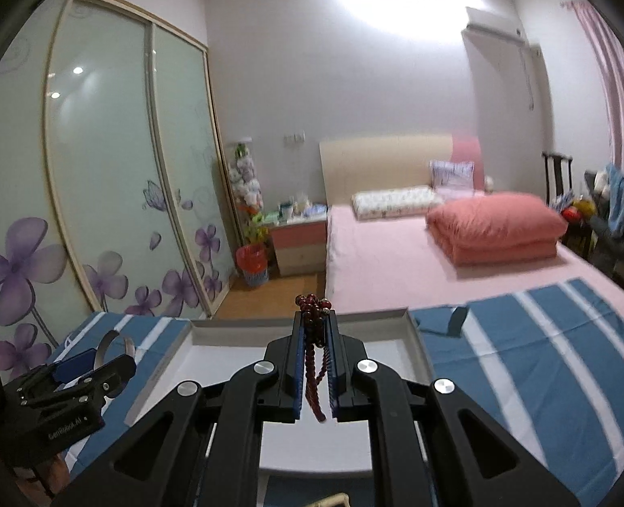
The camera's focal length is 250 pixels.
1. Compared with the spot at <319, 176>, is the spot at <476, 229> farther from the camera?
no
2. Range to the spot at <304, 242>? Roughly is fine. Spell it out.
six feet
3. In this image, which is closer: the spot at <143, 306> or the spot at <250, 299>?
the spot at <143, 306>
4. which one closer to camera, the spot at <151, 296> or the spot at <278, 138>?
the spot at <151, 296>
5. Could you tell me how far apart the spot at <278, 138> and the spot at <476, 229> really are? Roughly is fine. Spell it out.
six feet
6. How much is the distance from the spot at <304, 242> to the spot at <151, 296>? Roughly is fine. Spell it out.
four feet
